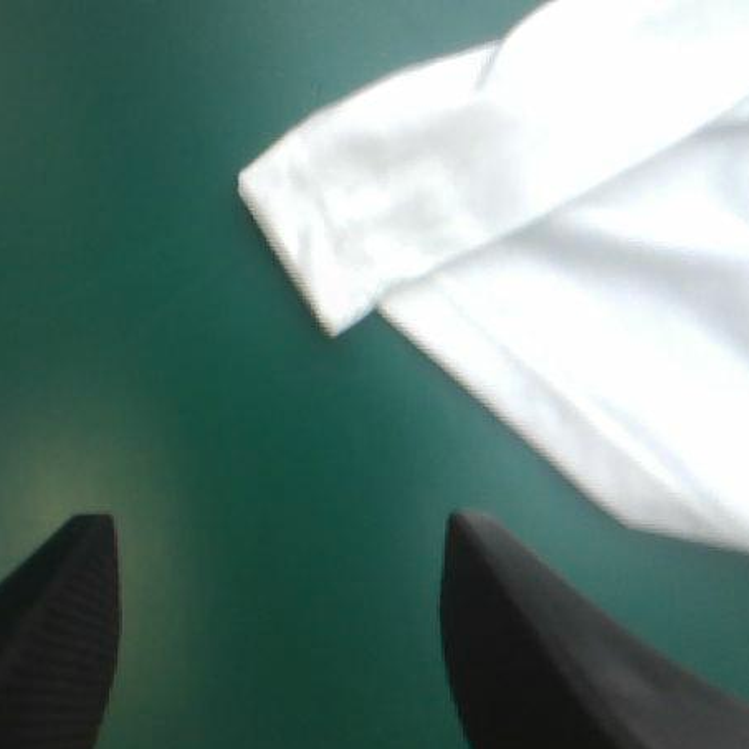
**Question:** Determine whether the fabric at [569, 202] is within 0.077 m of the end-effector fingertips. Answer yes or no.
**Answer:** no

